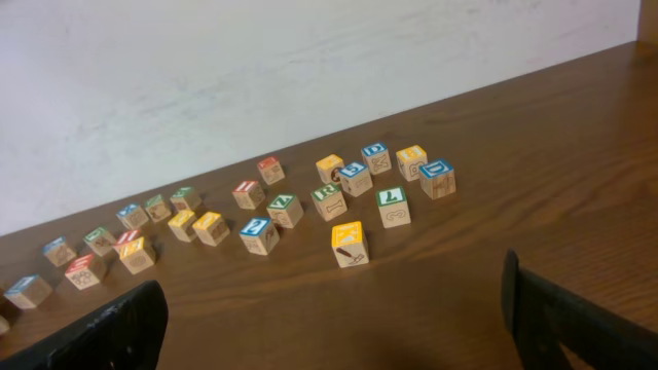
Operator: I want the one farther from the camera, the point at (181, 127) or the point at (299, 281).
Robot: For the point at (181, 127) versus the point at (299, 281), the deeper object is the point at (181, 127).
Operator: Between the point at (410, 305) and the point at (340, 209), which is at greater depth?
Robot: When the point at (410, 305) and the point at (340, 209) are compared by camera distance, the farther is the point at (340, 209).
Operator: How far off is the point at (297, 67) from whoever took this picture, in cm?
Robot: Relative to the camera, the point at (297, 67) sits at a depth of 56.3 centimeters.
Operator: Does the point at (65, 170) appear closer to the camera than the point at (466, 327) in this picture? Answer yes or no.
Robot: no
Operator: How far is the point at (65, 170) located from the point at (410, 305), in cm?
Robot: The point at (65, 170) and the point at (410, 305) are 67.2 centimeters apart.
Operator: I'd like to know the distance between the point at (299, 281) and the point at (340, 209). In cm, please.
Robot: distance from the point at (299, 281) to the point at (340, 209) is roughly 10.6 centimeters
